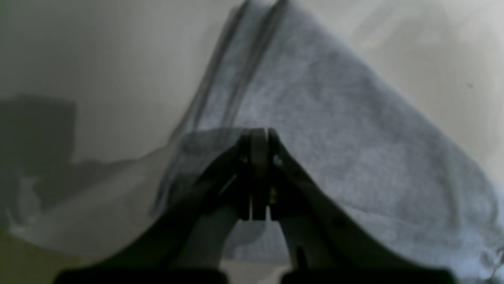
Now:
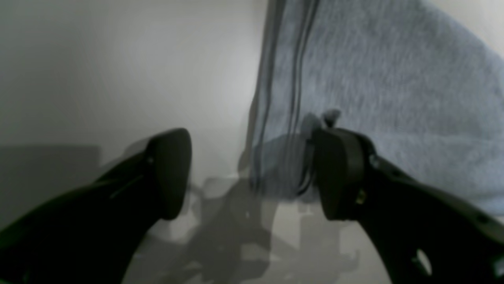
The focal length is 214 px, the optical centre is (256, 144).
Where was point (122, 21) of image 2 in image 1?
out of view
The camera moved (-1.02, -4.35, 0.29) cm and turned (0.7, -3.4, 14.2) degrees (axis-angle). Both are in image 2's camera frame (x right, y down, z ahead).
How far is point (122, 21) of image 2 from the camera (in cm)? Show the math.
In image 1: out of view, so can't triangulate
Depth ~ 10.5 cm
